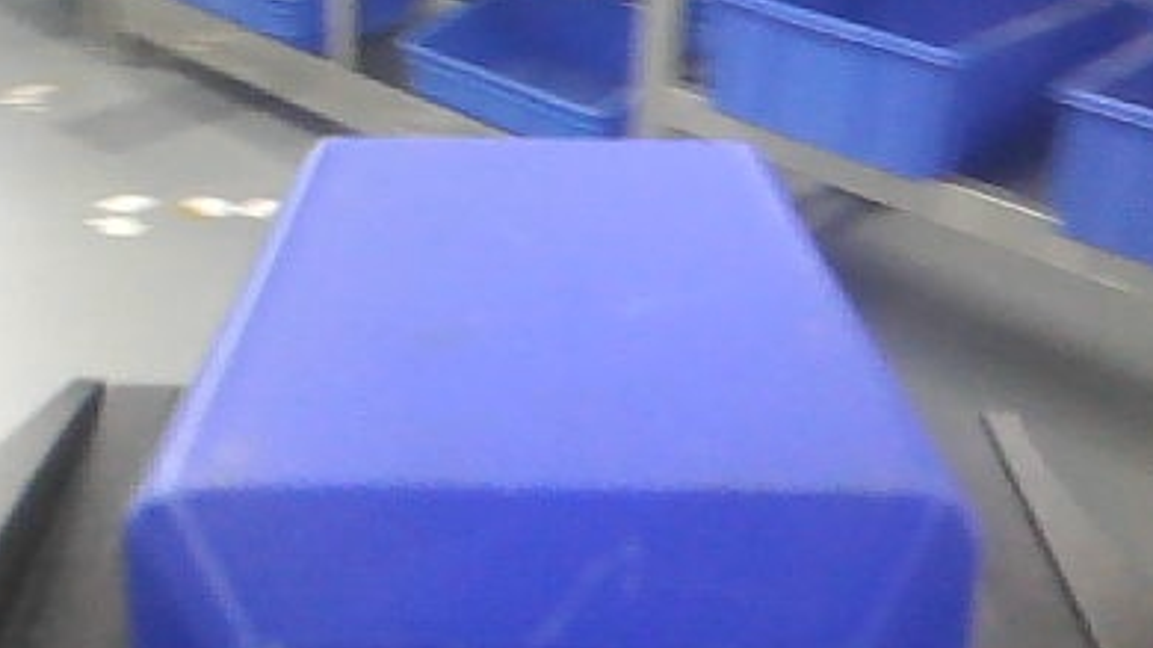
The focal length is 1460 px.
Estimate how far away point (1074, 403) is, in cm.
205.3
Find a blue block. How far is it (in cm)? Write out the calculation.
Position in the image: (548, 540)
Opposite edges: (128, 548), (974, 548)
Apparent size = 974 - 128 = 846 px
Real size ~ 4.4 cm
Depth = focal length * real size / apparent size = 1460 * 4.4 / 846 = 7.6 cm
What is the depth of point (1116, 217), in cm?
160.6
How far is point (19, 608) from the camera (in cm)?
9.0
